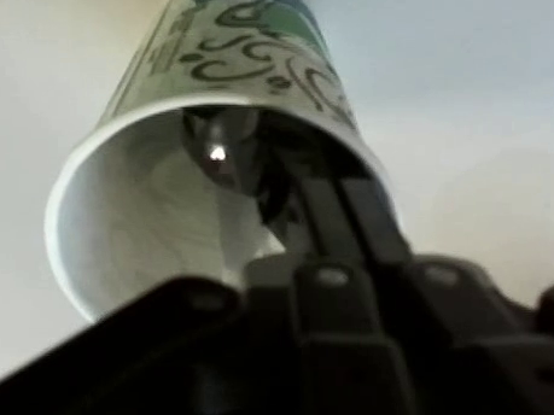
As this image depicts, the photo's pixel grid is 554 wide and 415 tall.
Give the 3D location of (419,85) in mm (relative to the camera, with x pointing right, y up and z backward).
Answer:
(51, 45, -327)

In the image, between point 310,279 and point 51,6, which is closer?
point 310,279

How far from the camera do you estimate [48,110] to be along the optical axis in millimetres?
331

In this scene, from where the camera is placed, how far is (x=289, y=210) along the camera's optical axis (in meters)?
0.17

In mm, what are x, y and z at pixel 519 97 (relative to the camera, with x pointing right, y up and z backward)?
(87, 40, -331)

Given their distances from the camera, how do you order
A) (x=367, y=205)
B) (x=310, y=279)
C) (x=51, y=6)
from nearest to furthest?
1. (x=310, y=279)
2. (x=367, y=205)
3. (x=51, y=6)

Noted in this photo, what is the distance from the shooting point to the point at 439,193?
356mm

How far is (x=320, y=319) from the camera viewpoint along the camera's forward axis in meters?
0.12

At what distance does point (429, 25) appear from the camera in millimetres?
313

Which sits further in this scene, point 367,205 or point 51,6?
point 51,6

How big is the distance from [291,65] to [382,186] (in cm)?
4.6

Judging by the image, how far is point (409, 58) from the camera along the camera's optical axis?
0.32 meters

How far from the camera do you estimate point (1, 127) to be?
336 mm

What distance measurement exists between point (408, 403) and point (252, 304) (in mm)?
38

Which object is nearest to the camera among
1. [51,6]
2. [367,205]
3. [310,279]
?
[310,279]

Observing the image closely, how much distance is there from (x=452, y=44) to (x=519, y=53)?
0.94 inches

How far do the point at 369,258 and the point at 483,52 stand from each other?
0.648ft

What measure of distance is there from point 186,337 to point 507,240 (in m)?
0.28

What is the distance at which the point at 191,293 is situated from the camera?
12.0 centimetres

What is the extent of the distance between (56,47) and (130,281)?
12.5cm

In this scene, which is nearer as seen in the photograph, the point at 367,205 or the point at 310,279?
the point at 310,279

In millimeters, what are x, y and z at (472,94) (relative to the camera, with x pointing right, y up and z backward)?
(70, 41, -330)

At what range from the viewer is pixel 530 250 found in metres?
0.37
